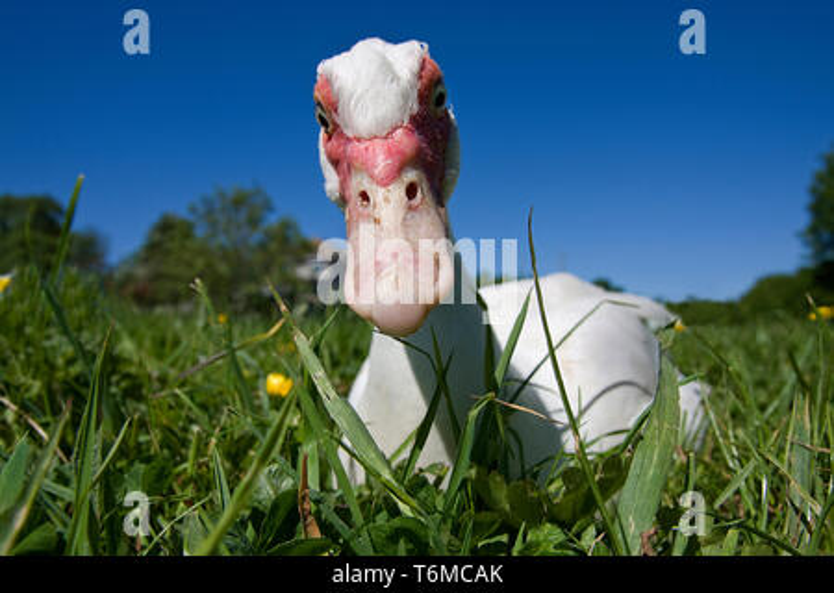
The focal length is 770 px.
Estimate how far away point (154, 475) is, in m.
0.38
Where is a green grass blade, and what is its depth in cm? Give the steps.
Position in the image: (568, 406)
Opposite edges: (530, 210), (616, 551)
Apparent size = sqrt((616 - 530)^2 + (551 - 210)^2) = 352 px
Real size: about 13.0 cm
Distance from the camera = focal length * real size / apparent size = 770 * 13.0 / 352 = 28.4 cm
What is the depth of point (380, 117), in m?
0.36
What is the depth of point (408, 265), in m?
0.34
